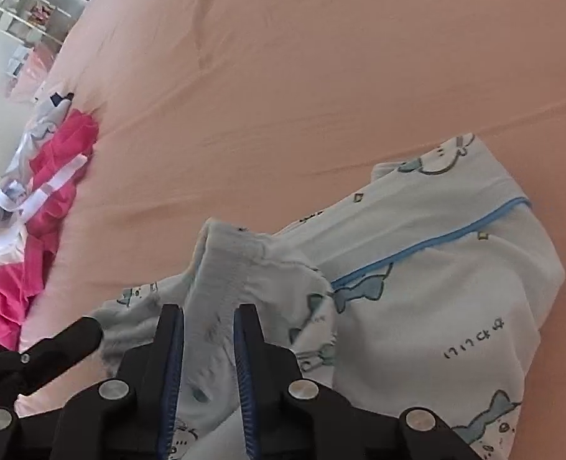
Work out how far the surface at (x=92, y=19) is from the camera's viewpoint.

Depth: 79.6 centimeters.

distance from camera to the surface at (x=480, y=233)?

Roughly 13.0 centimeters.

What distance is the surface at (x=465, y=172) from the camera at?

I'd say 13.8 centimeters.

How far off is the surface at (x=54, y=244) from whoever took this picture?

Close to 39.5 centimeters.

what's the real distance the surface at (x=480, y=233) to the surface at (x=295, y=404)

It's about 9.4 centimeters.

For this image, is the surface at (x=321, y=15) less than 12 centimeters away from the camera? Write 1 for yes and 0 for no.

0

